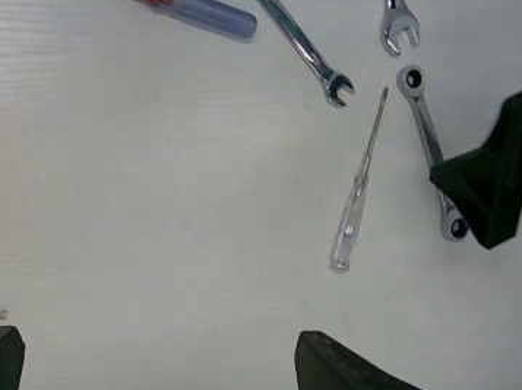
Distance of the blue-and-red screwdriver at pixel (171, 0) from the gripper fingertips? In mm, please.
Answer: 276
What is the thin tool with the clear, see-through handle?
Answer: It is a small screwdriver.
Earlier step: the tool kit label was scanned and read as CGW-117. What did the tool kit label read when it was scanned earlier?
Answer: The tool kit label read CGW-117.
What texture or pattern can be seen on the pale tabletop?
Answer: Faint, fine streaks
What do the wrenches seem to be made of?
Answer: They seem to be made of shiny metal.
